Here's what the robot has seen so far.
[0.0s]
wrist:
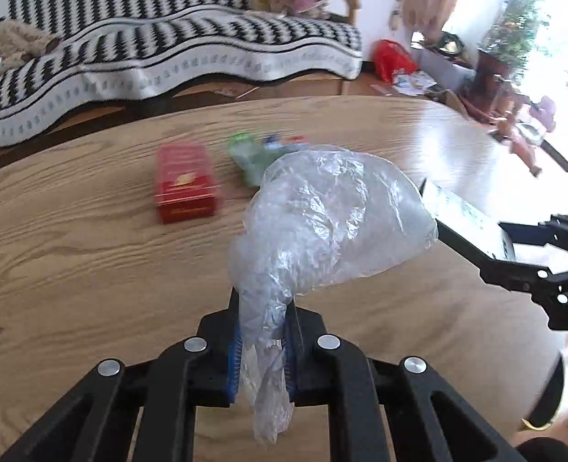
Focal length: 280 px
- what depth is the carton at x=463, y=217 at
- About 171 millimeters
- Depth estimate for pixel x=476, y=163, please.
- About 412 millimeters
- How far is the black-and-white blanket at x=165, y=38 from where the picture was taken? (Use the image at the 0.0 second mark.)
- About 652 millimeters
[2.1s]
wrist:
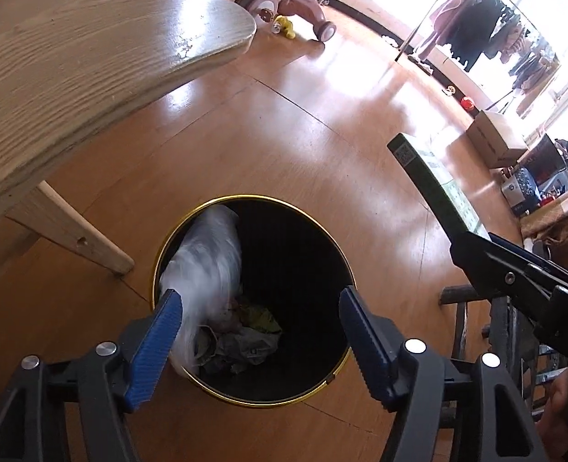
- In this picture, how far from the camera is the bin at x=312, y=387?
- About 276 millimeters
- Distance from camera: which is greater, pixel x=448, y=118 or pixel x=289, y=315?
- Pixel x=448, y=118
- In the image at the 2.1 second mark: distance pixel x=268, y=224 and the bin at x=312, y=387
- About 224 millimeters
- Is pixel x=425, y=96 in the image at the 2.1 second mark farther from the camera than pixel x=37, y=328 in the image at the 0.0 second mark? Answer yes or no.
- Yes
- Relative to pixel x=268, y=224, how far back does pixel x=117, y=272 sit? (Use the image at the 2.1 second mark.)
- About 60 millimeters
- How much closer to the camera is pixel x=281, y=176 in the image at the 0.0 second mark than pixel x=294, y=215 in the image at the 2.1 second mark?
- 264 millimeters
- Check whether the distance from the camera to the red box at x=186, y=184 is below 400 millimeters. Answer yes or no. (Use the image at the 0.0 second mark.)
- Yes
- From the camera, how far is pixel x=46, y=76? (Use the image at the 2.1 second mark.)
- About 92 millimeters
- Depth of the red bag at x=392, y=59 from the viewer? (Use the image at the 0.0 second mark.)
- About 1848 millimeters
